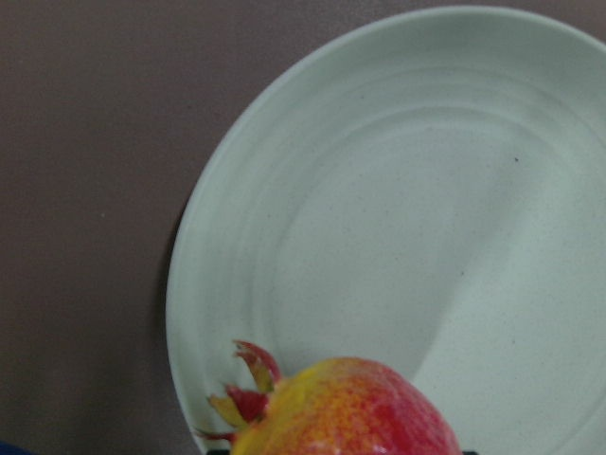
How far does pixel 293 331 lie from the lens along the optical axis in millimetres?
187

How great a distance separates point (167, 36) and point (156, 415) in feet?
0.528

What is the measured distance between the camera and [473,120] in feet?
0.605

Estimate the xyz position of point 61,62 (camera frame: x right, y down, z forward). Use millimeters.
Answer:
(-94, -64, 169)

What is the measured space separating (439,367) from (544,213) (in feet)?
0.274

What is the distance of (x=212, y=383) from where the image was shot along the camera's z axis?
0.566ft

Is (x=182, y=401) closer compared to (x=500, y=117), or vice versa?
(x=182, y=401)

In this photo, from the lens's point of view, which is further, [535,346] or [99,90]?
[535,346]

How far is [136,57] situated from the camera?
0.564 feet

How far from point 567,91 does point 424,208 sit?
0.075m

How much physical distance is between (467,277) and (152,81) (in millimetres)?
157

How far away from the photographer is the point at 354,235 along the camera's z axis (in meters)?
0.186

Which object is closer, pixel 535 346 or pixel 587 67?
pixel 587 67

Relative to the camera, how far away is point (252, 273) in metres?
0.179

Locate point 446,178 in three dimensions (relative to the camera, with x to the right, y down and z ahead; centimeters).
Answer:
(6.1, -2.0, 18.7)

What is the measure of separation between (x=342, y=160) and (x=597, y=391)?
6.35 inches

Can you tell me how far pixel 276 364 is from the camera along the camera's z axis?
18.5 cm

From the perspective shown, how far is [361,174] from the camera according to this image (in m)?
0.182

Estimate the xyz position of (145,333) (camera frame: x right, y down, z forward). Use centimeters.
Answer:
(-6.8, 4.6, 18.8)

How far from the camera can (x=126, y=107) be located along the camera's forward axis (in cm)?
17.4

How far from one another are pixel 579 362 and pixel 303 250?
0.466 feet
